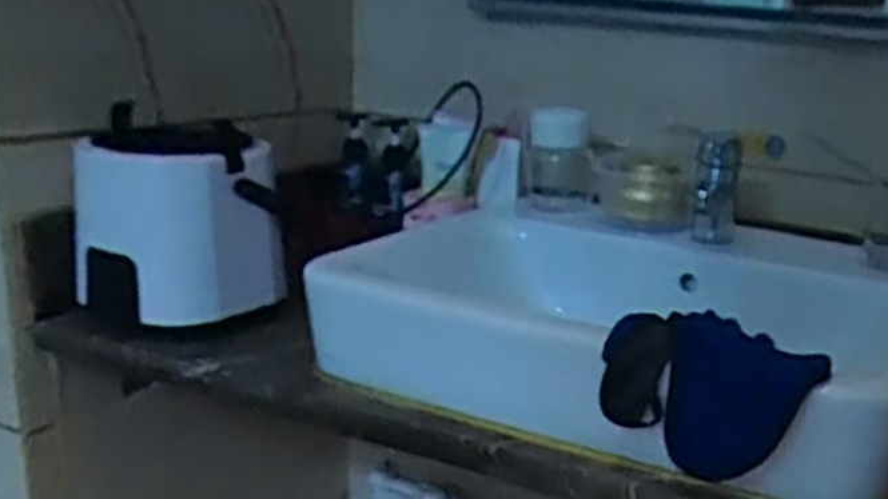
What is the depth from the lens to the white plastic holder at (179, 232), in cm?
102.2
